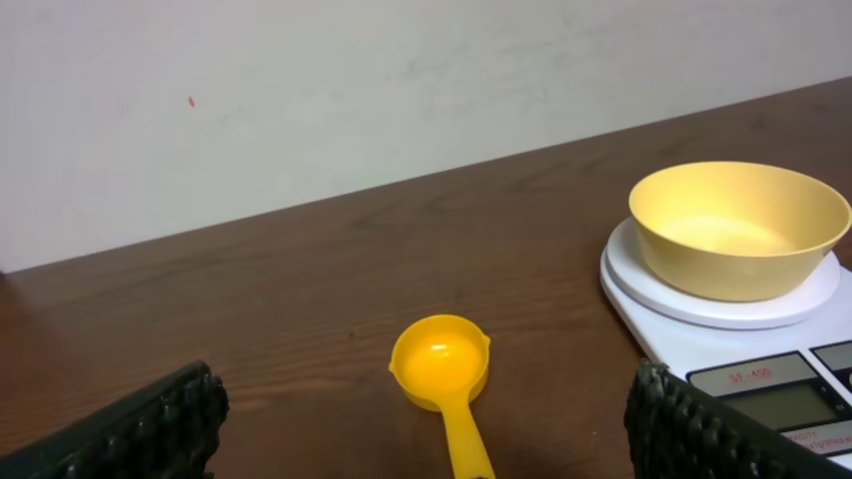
> Suppose you stand behind the camera facing the same way. Which shoulder, right or left, is the pale yellow bowl located at (740, 221) closer to?
right
> Sliding the camera sideways to centre the white scale located at (762, 351), which way should it move, right or left?
right
